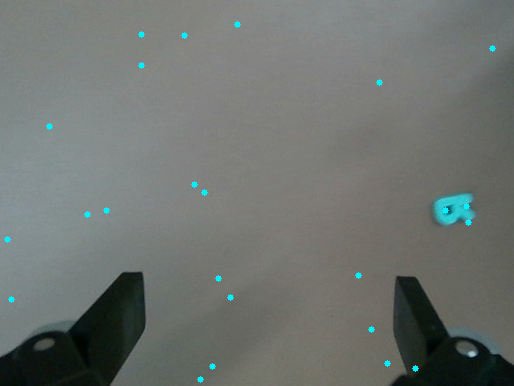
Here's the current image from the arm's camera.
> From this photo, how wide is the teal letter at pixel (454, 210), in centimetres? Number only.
3.6
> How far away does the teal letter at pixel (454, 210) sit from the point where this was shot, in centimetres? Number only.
39.9
